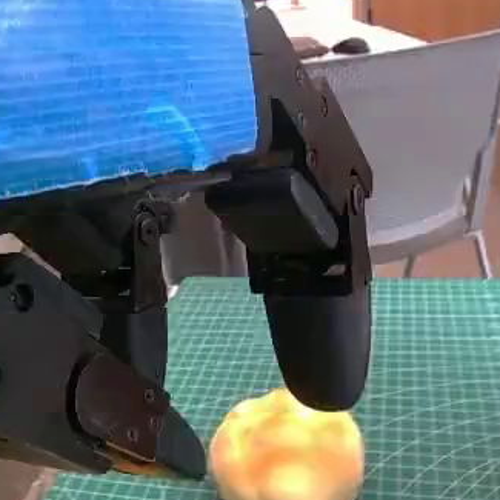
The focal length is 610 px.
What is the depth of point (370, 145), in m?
1.012
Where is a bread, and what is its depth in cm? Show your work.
Location: (286, 460)
Edges: (216, 435), (357, 492)
Size in pixels = √((357 - 216)² + (492 - 435)²) = 152 px
Real size ≈ 7.6 cm
Distance = focal length · real size / size in pixels = 610 · 7.6 / 152 = 30.5 cm
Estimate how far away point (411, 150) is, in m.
1.031
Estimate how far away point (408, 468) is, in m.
0.324
